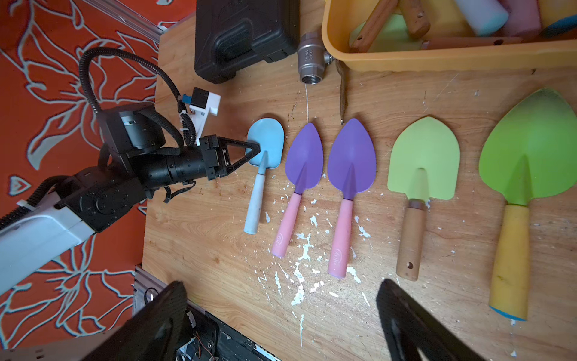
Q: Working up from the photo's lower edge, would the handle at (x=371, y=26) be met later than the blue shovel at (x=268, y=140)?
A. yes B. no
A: A.
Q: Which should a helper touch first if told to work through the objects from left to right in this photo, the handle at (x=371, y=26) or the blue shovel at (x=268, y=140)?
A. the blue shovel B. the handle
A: A.
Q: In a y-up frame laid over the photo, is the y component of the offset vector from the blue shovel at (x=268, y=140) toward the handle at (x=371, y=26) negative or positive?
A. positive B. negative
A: A.
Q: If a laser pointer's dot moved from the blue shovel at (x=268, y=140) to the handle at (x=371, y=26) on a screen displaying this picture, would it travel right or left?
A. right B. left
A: A.
